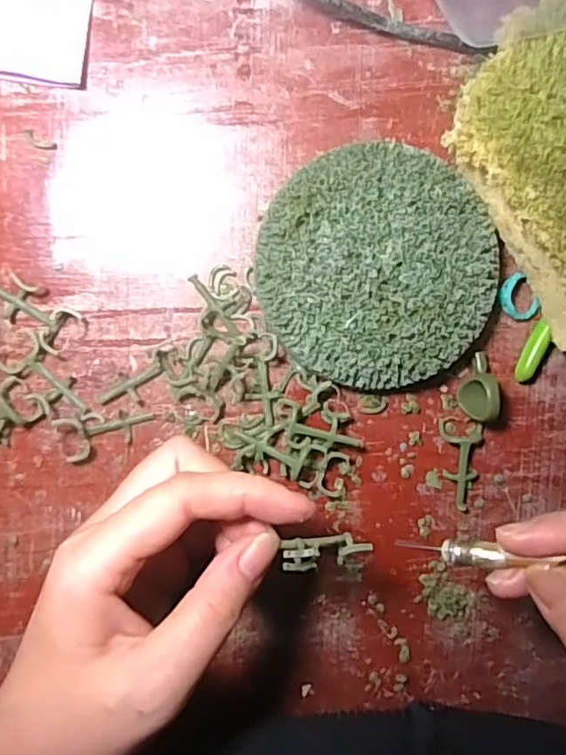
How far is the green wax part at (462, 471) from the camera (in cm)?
28.5
